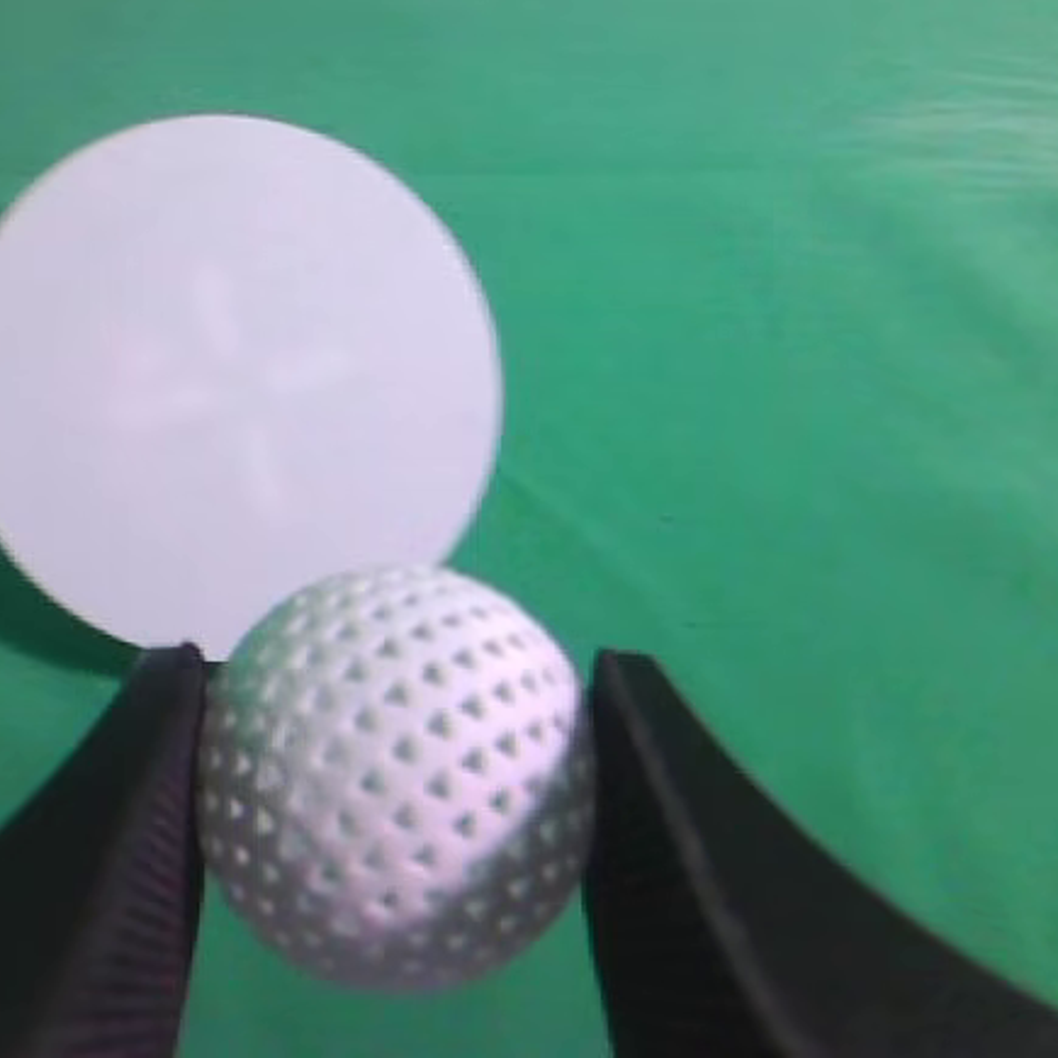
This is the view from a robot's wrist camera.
Query: If you read the photo like a line of Hebrew text, does the pale round plate @ 224,378 come after or before the middle?
Result: after
Query: If a printed copy of the photo were rotated by 180 degrees twice, where would the pale round plate @ 224,378 be, left or right?
Result: left
